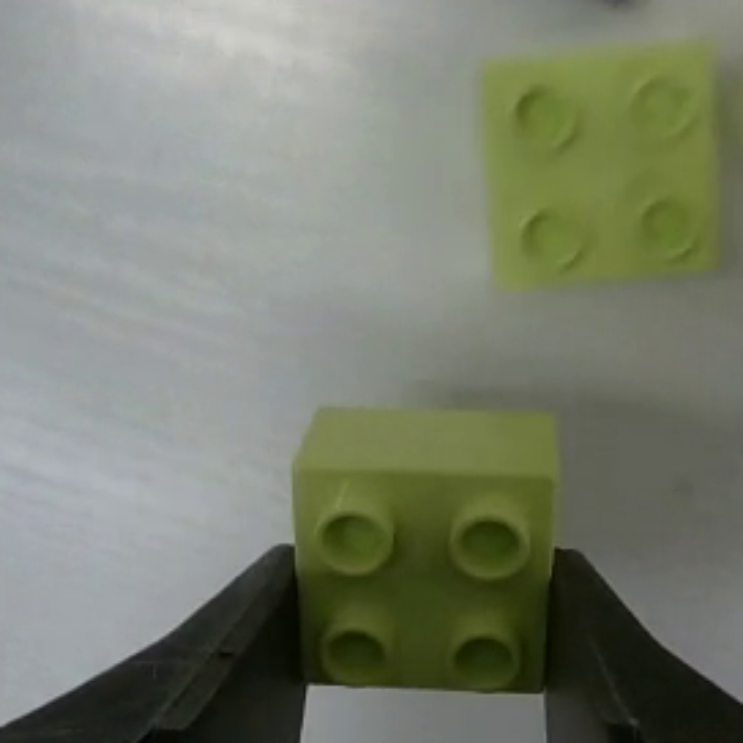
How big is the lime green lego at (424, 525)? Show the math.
Actual size ≈ 3.5 cm
Opposite edges: (424, 413), (424, 687)
Size in pixels = 687 − 413 = 274 px
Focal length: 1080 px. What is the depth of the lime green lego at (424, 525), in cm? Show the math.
Depth = focal length × actual size / size in pixels = 1080 × 3.5 / 274 = 13.8 cm
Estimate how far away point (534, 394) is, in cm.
17.3
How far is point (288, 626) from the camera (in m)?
0.13
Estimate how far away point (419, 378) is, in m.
0.17
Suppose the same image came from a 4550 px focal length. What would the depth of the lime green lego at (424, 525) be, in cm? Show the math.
Depth = focal length × actual size / size in pixels = 4550 × 3.5 / 274 = 58.1 cm
